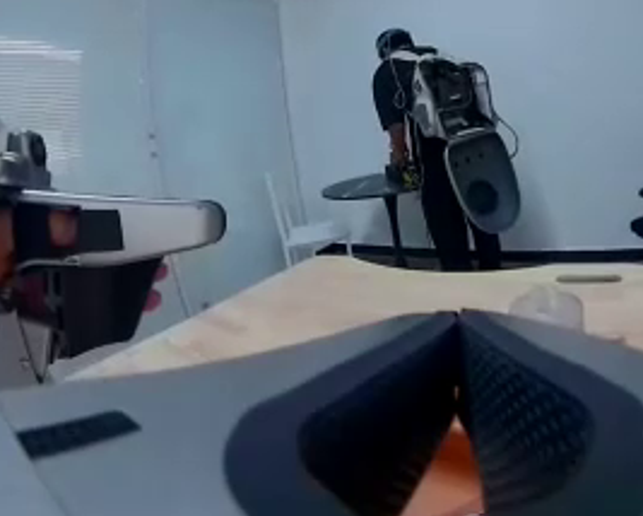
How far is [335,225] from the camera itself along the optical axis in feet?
8.140

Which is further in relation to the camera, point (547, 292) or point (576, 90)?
point (576, 90)

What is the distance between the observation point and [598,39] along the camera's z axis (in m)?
1.300

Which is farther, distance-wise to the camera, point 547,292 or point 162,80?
point 162,80

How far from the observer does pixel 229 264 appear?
2.631m

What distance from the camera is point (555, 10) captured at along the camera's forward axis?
1389 mm

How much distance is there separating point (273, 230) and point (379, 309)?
2225 mm

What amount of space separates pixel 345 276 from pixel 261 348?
28.7cm

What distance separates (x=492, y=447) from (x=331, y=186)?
2224 millimetres

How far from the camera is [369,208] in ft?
8.869

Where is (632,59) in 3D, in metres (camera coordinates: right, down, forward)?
(1.579, -0.960, 1.221)

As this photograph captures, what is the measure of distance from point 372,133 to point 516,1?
132.6 cm

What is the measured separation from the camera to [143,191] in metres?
2.177

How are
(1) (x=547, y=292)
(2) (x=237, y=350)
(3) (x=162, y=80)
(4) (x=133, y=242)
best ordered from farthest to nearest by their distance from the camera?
(3) (x=162, y=80), (2) (x=237, y=350), (1) (x=547, y=292), (4) (x=133, y=242)

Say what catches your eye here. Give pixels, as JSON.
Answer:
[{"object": "person", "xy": [434, 148]}]

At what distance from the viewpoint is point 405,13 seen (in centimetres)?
198.4

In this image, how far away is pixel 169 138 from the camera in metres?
2.218

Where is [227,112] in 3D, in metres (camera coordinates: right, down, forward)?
(-0.678, -0.935, 2.439)
